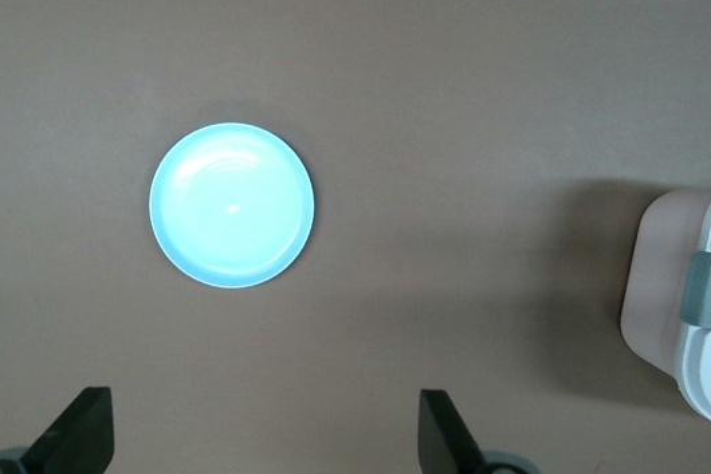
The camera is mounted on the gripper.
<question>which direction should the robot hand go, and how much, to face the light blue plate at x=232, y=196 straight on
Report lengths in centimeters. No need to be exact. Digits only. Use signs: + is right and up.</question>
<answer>[-7, +5]</answer>
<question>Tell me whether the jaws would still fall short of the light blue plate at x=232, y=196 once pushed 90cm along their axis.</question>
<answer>No.</answer>
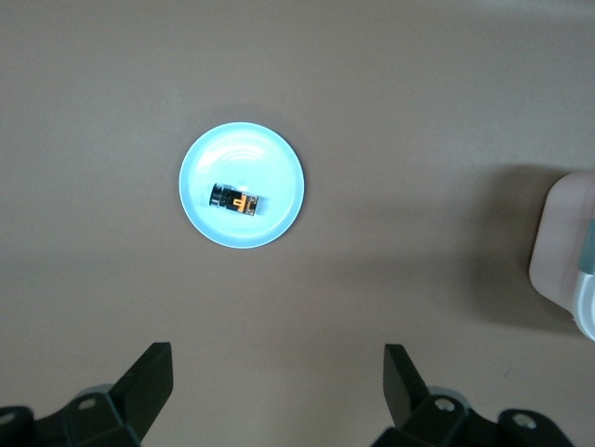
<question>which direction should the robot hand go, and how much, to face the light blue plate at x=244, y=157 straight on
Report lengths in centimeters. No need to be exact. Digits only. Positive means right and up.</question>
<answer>[-7, +13]</answer>
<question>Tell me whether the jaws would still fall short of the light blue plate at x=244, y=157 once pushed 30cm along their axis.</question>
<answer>Yes.</answer>
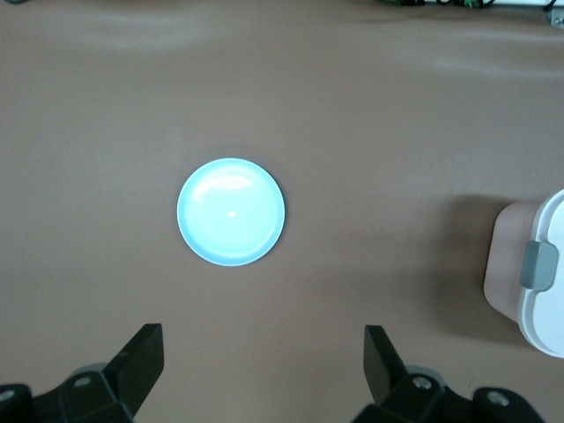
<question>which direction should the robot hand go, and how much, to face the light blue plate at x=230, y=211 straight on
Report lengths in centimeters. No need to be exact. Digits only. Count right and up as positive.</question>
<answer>[-9, +3]</answer>
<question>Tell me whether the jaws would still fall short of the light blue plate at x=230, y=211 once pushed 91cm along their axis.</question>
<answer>No.</answer>
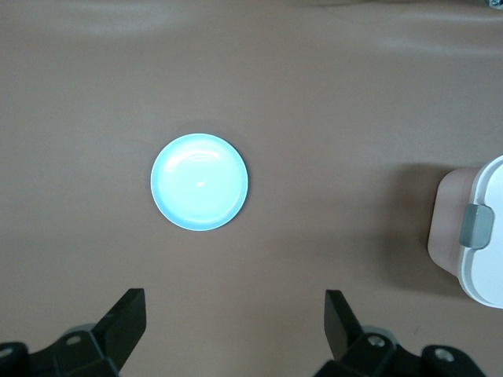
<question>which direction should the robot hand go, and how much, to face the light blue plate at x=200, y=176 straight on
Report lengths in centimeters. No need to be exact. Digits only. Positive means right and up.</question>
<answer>[-9, +5]</answer>
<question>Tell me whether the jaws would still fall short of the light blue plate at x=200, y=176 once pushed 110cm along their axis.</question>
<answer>No.</answer>
